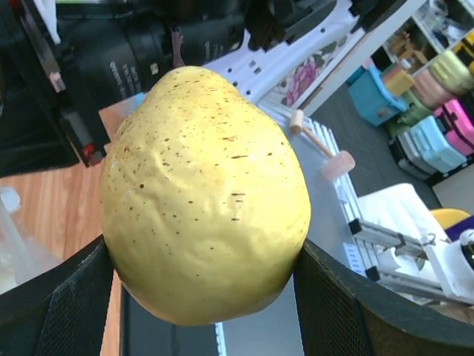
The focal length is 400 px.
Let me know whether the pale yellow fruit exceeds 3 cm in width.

yes

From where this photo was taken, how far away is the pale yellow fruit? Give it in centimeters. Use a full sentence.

From the lens, the pale yellow fruit is about 10.8 cm away.

